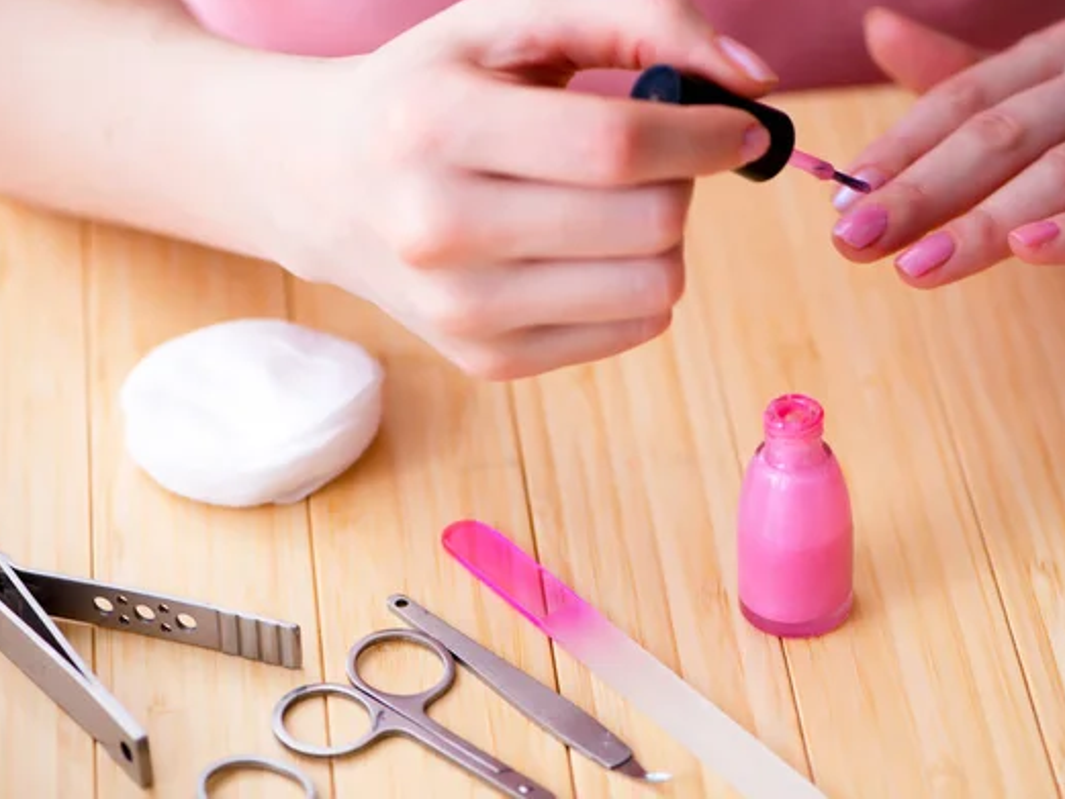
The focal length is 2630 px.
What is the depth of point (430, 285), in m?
0.587
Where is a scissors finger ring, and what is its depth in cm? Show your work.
Pixel: (411, 640)
Edges: (350, 654), (454, 675)
Size in the image = sqrt((454 - 350)^2 + (675 - 654)^2) = 106 px
Physical size: about 2.6 cm
Distance from the camera = focal length * physical size / size in the image = 2630 * 2.6 / 106 = 64.5 cm
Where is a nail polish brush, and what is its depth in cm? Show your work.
Pixel: (765, 115)
Edges: (644, 70), (865, 193)
Size in the image = sqrt((865 - 644)^2 + (193 - 70)^2) = 253 px
Physical size: about 5.5 cm
Distance from the camera = focal length * physical size / size in the image = 2630 * 5.5 / 253 = 57.2 cm
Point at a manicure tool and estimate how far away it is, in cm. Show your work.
Pixel: (528, 695)
Edges: (389, 597), (665, 781)
Size in the image = sqrt((665 - 389)^2 + (781 - 597)^2) = 332 px
Physical size: about 7.8 cm
Distance from the camera = focal length * physical size / size in the image = 2630 * 7.8 / 332 = 61.8 cm
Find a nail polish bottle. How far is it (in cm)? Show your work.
Pixel: (794, 526)
Edges: (792, 395), (796, 636)
Size in the image = sqrt((796 - 792)^2 + (636 - 395)^2) = 241 px
Physical size: about 5.7 cm
Distance from the camera = focal length * physical size / size in the image = 2630 * 5.7 / 241 = 62.2 cm
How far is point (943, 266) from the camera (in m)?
0.656
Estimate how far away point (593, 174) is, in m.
0.554
